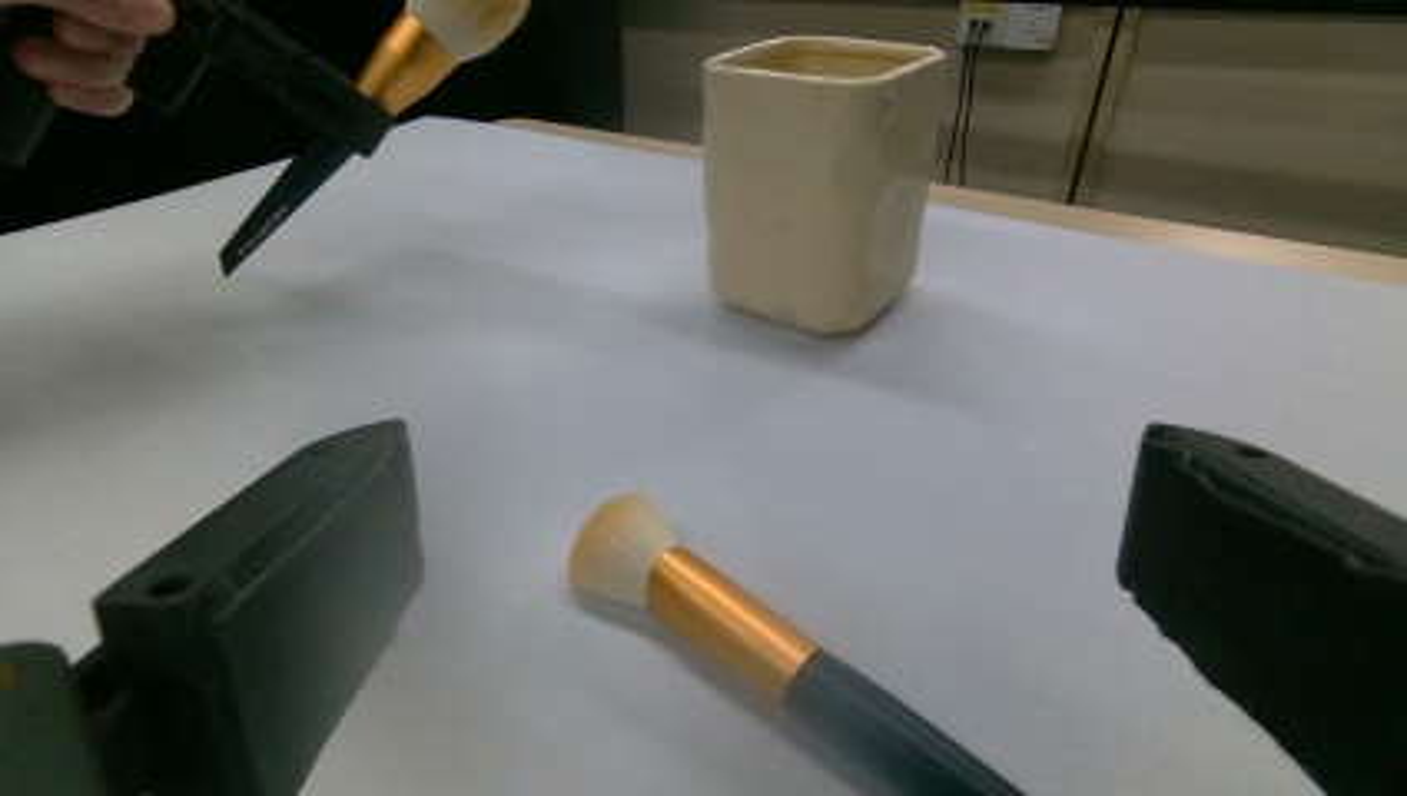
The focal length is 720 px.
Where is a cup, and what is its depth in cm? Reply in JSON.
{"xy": [821, 177], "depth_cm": 27.3}
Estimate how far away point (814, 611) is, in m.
0.200
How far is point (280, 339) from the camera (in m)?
0.337
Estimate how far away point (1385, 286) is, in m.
0.343
